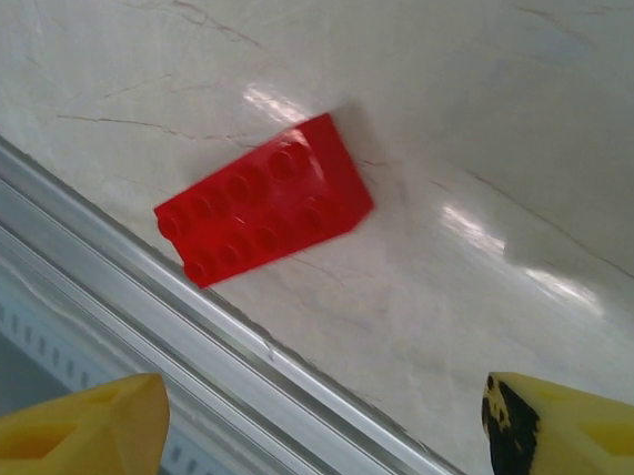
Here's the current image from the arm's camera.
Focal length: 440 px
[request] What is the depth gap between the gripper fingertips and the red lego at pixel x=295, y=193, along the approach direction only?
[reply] 4.2 cm from the fingertips.
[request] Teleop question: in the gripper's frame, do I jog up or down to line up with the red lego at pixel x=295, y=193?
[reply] Move up.
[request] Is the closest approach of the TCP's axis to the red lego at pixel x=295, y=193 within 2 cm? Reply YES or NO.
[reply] NO.
